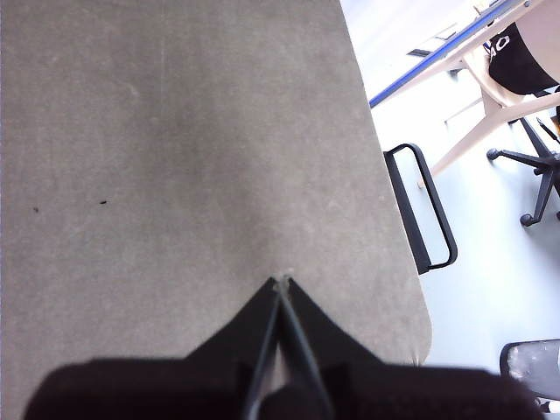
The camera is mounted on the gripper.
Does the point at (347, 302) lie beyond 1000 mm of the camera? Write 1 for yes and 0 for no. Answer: 0
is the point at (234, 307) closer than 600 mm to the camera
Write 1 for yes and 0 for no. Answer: 1
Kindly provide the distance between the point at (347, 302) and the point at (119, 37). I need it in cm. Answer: 38.6 cm
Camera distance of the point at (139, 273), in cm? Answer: 36.1 cm
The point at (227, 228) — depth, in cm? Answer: 41.7 cm
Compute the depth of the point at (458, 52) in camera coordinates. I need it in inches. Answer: 57.1 in
